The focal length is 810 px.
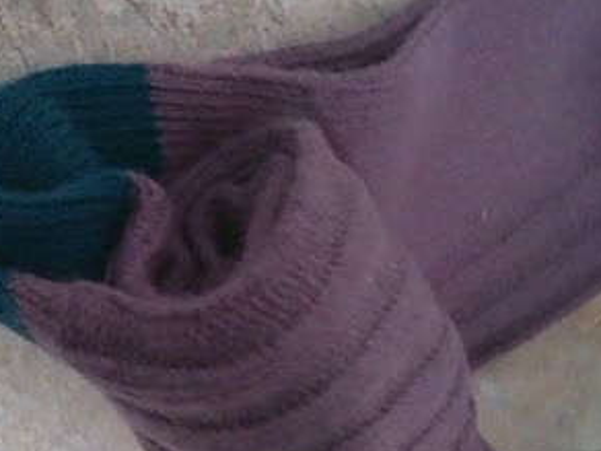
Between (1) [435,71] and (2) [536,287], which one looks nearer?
(1) [435,71]

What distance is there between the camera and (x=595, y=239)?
6.92 inches

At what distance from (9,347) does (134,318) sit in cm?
3.1

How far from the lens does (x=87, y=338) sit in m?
0.095

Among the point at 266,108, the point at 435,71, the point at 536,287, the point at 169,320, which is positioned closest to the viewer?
the point at 169,320

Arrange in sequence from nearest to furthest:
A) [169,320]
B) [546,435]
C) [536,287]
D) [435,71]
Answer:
[169,320]
[435,71]
[536,287]
[546,435]

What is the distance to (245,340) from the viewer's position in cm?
9.5

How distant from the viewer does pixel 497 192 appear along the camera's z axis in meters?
0.160

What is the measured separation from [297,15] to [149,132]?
3.6cm

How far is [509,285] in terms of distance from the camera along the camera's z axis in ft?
0.548

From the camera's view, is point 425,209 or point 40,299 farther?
point 425,209

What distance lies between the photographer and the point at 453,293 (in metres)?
0.160

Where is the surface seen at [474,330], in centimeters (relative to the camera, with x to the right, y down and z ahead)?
(3.4, 2.1, 16.4)

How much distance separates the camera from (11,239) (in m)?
0.100

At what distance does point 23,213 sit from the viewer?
0.100 metres

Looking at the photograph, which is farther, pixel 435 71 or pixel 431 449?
pixel 435 71

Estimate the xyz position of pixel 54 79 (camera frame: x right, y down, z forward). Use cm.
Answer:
(-3.3, -2.0, 10.8)

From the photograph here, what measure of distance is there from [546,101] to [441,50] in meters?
0.033

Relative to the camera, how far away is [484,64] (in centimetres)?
14.9

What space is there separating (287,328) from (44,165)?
40mm

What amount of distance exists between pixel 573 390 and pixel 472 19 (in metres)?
0.112

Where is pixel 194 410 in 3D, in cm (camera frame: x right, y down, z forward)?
(-1.3, 2.3, 9.7)

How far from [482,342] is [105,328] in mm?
94
